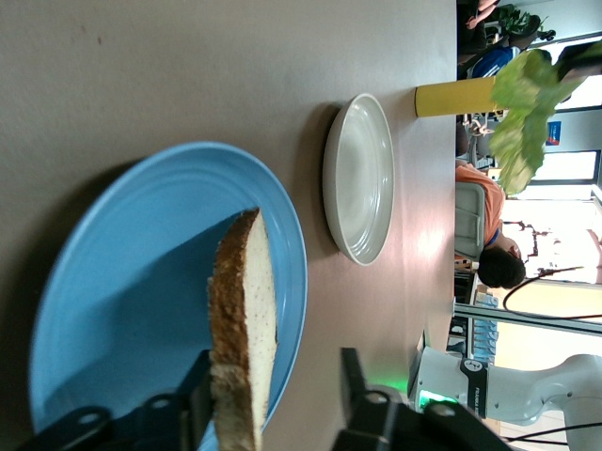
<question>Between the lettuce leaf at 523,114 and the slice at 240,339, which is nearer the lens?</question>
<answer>The slice.</answer>
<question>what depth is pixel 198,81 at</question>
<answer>0.225 m.</answer>
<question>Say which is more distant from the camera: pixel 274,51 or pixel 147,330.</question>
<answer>Pixel 274,51.</answer>
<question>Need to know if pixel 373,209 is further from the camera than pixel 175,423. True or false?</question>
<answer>True.</answer>
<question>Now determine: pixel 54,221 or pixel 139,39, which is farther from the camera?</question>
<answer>Pixel 139,39.</answer>
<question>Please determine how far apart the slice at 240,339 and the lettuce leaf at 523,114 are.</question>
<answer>0.426 m.</answer>
